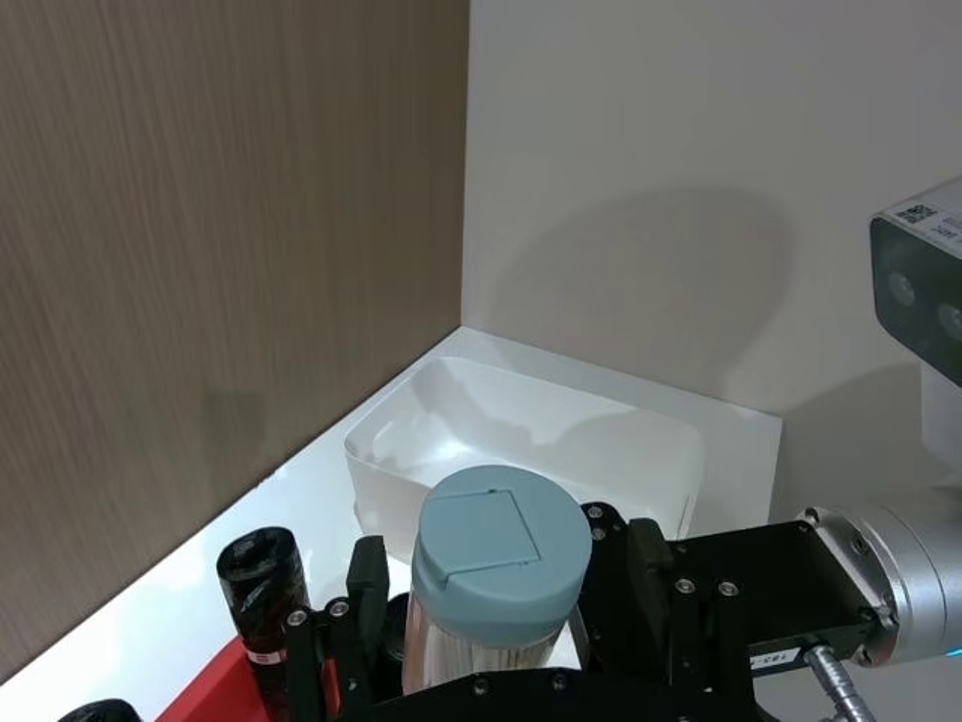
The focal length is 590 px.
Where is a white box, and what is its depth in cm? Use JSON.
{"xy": [526, 436], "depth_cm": 66.4}
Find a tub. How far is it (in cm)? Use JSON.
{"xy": [496, 564], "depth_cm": 16.4}
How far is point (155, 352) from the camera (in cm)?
48.6
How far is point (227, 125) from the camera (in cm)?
48.9
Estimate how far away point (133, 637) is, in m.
0.486
